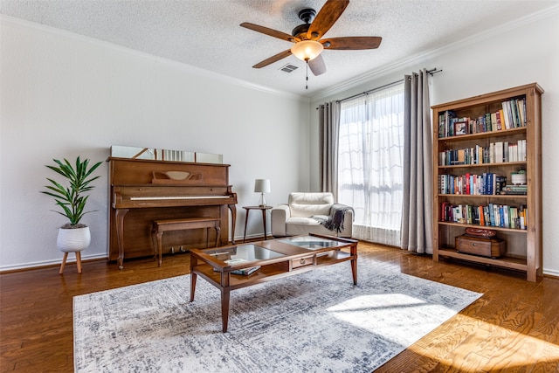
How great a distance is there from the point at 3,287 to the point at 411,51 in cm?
526

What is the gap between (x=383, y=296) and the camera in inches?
90.4

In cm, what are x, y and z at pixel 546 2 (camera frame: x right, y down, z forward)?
(263, -182, 272)

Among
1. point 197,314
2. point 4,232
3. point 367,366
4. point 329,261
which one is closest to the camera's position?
point 367,366

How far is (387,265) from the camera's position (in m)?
3.20

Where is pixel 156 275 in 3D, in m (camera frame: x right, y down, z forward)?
(-1.28, 0.93, 2.88)

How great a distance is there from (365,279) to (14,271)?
3716 mm

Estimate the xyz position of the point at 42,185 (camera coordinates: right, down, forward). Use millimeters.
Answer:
(-2716, -10, 3156)

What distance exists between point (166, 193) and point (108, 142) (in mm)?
989

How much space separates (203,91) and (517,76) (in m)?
4.08

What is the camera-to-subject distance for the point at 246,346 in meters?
1.58

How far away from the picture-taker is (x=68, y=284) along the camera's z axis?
2.61m

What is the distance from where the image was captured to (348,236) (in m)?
3.97

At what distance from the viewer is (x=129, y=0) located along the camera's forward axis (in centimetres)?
267

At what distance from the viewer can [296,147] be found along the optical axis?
5.63 metres

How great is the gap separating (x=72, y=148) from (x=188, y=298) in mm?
2484

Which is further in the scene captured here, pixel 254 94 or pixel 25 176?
pixel 254 94

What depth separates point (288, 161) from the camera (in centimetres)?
550

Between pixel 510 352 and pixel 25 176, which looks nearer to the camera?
pixel 510 352

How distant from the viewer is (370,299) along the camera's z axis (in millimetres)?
2242

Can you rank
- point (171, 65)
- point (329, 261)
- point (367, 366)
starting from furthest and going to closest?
point (171, 65) → point (329, 261) → point (367, 366)

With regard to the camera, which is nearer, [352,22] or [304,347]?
[304,347]

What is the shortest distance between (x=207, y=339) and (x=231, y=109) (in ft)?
12.4
